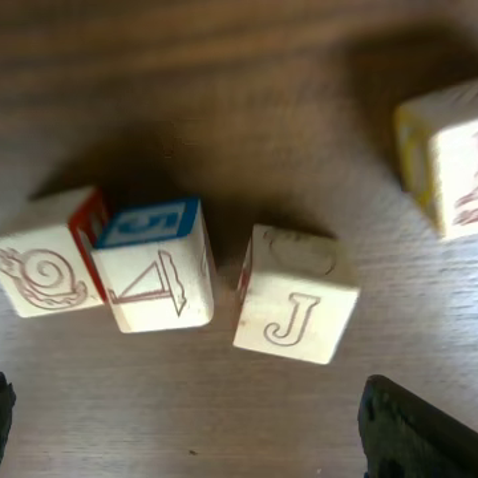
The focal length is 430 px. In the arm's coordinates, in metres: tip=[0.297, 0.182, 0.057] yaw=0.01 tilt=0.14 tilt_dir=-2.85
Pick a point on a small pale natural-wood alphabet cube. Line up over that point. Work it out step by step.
Small pale natural-wood alphabet cube: at (298, 290)
Going straight down, the gripper lands at: (200, 302)
Gap right in the image ≈ 0.027 m
Gap up in the image ≈ 0.007 m
Image right, in the arm's axes = (cos(yaw), sin(yaw)) = (cos(0.01), sin(0.01)) = (1.000, 0.010)
Image up, in the arm's axes = (-sin(yaw), cos(yaw)) = (-0.010, 1.000)
Move = gap right × image right + gap up × image up = 0.027 × (1.000, 0.010) + 0.007 × (-0.010, 1.000) = (0.027, 0.007) m
Goal = tip + move = (0.297, 0.182) + (0.027, 0.007) = (0.324, 0.189) m
Length of the move = √(0.027² + 0.007²) = 0.028 m
Already lined up (within 0.02 m)? 0.028 ≥ 0.02, so no
